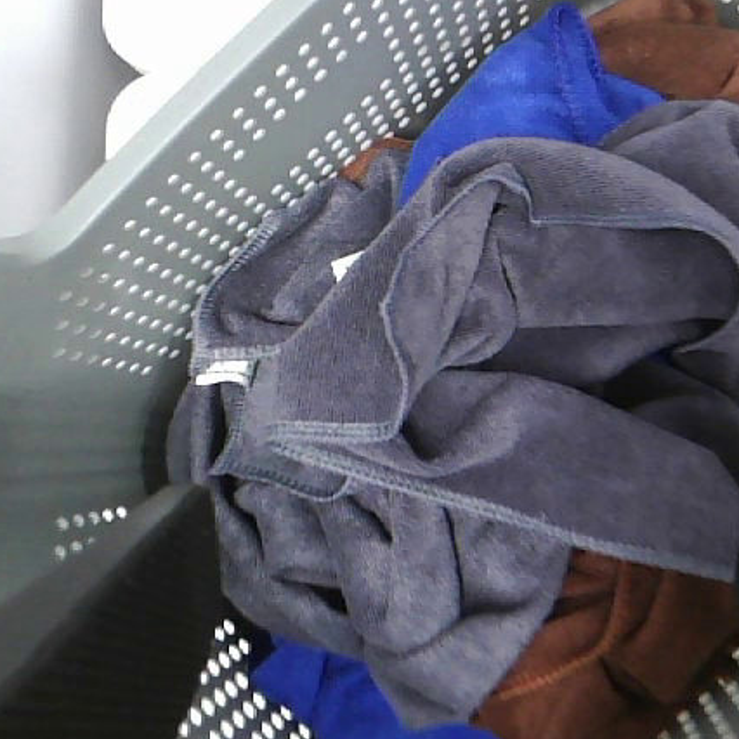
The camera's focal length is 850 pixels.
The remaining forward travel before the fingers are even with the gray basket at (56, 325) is 16.9 centimeters.
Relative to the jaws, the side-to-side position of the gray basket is 13.7 centimeters to the left.
